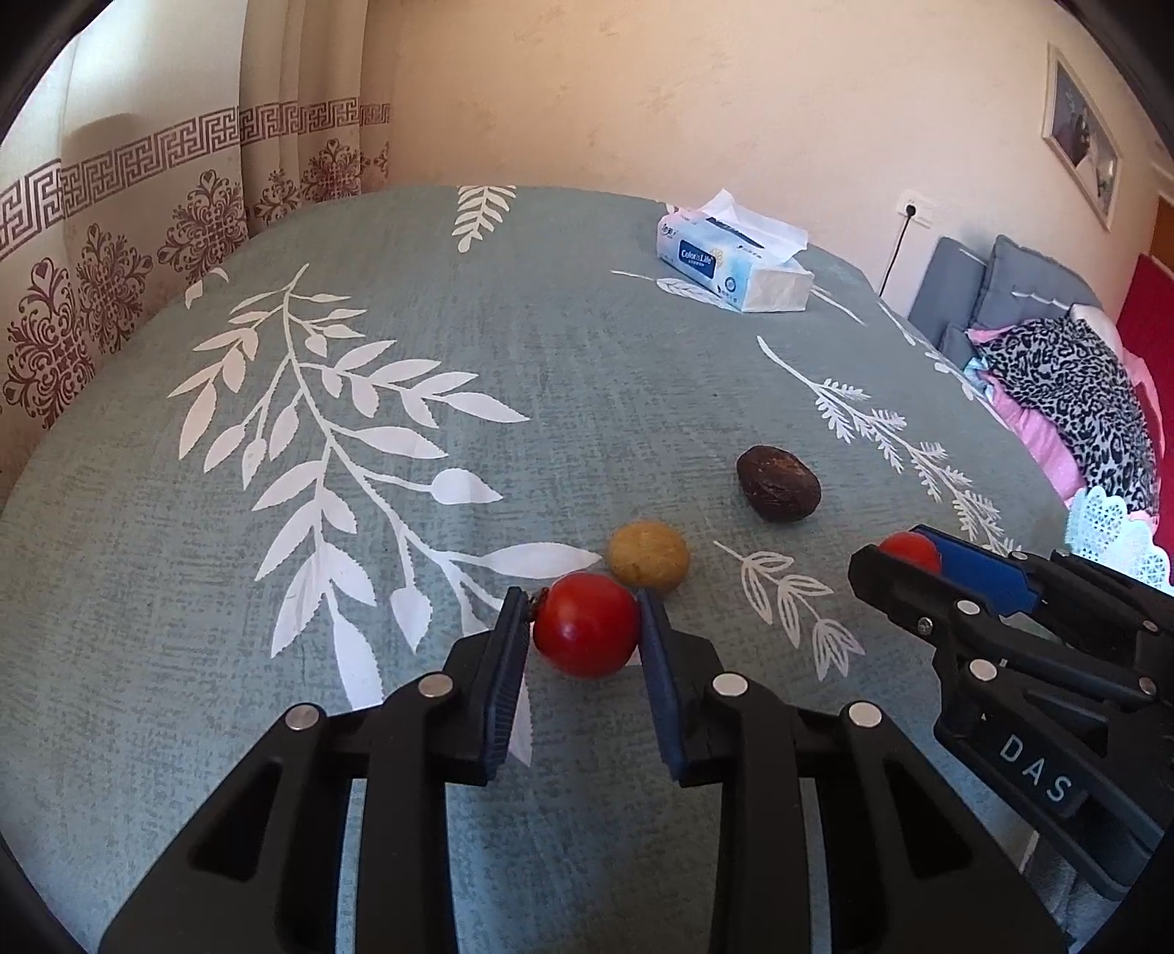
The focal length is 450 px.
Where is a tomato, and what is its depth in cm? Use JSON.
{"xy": [585, 624], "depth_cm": 10.6}
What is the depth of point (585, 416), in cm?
21.8
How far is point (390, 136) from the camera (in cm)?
75.1
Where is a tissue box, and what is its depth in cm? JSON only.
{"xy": [734, 261], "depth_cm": 31.4}
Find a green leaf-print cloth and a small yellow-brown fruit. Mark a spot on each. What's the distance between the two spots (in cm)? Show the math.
Green leaf-print cloth: at (441, 353), depth ≈ 23.6 cm
Small yellow-brown fruit: at (648, 555), depth ≈ 14.5 cm
Offset across the image ≈ 13.9 cm
Depth offset = 23.6 - 14.5 = 9.1 cm
Total distance = sqrt(offset across the image^2 + depth offset^2) = sqrt(13.9^2 + 9.1^2) = 16.6 cm
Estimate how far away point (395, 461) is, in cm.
18.1
